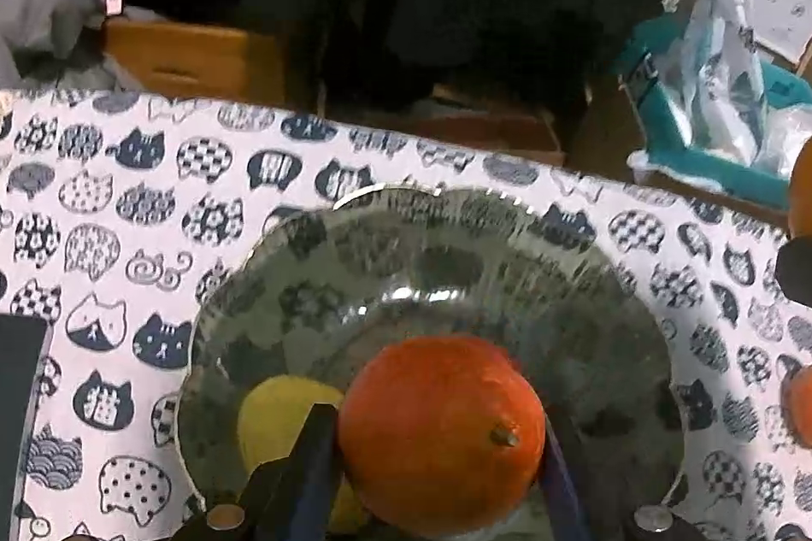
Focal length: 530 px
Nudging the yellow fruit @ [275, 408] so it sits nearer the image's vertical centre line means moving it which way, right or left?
right
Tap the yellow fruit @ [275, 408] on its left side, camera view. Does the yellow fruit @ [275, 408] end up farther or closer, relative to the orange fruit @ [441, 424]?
closer
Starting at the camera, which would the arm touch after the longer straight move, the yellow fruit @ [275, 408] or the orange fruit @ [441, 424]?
the yellow fruit
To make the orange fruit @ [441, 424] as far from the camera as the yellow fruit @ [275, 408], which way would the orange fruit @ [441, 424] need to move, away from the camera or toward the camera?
away from the camera
